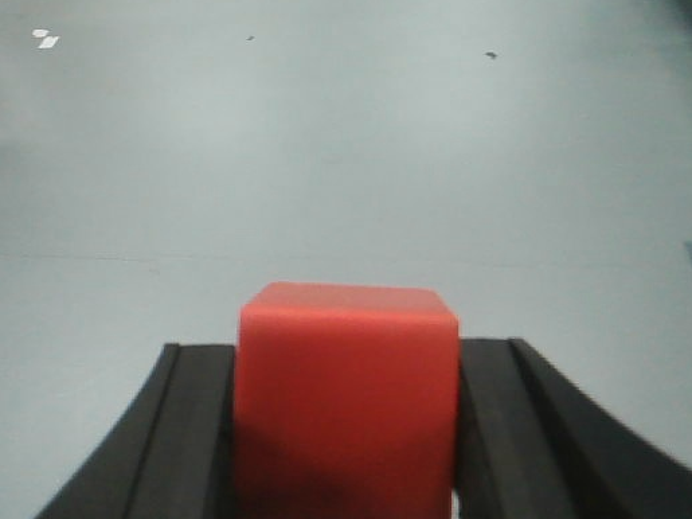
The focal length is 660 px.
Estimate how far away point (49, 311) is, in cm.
135.6
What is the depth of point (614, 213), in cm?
133.9
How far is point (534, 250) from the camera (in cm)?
130.9
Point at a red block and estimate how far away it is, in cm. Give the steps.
Position in the image: (347, 370)
Edge pixels: (233, 405), (456, 416)
Apparent size = √((456 - 233)² + (416 - 405)²) = 223 px
Real size ≈ 3.7 cm
Distance from the camera = focal length × real size / apparent size = 660 × 3.7 / 223 = 11.0 cm
